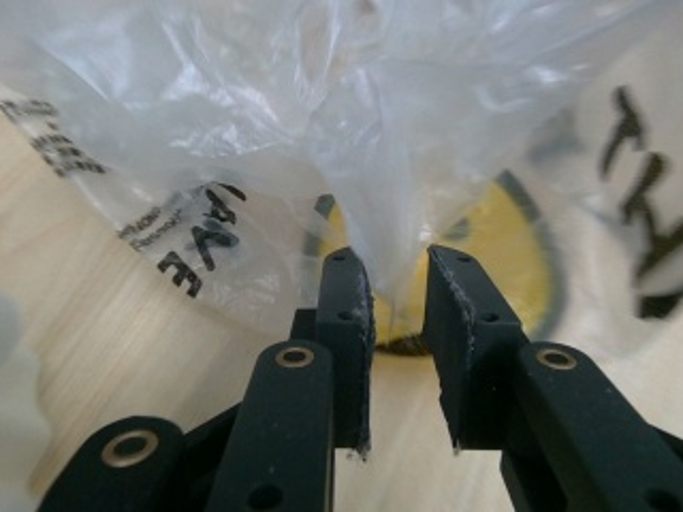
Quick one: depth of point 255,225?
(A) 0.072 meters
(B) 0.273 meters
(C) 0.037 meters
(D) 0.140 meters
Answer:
D
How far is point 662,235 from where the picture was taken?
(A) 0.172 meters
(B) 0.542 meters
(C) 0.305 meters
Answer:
A
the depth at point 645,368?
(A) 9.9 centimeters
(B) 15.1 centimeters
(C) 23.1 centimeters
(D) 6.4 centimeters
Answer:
B
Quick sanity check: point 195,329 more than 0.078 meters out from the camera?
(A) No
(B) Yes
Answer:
B
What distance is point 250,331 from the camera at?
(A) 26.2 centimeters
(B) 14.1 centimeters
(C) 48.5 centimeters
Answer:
B
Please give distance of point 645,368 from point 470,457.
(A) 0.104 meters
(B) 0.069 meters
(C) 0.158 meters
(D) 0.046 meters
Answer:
B
